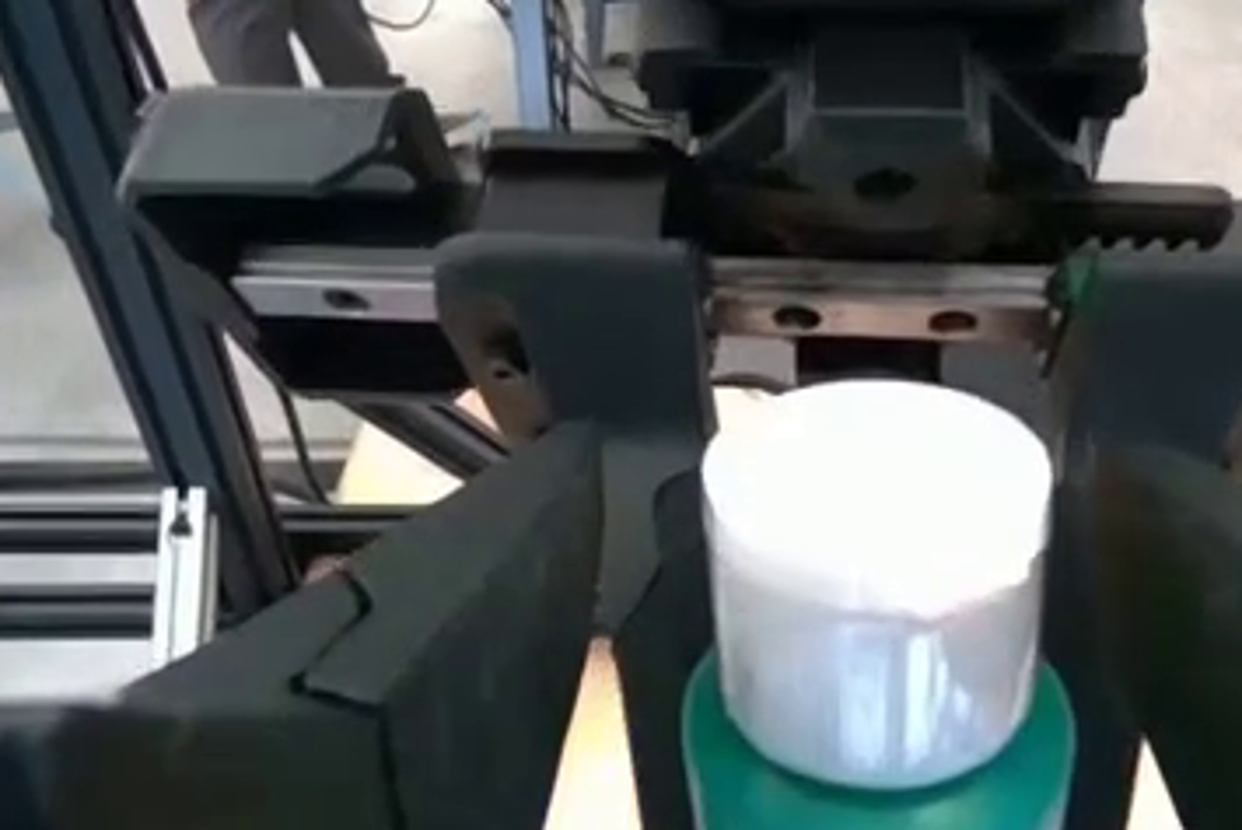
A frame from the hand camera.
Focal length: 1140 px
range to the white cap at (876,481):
8.8 cm
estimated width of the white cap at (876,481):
2.6 cm
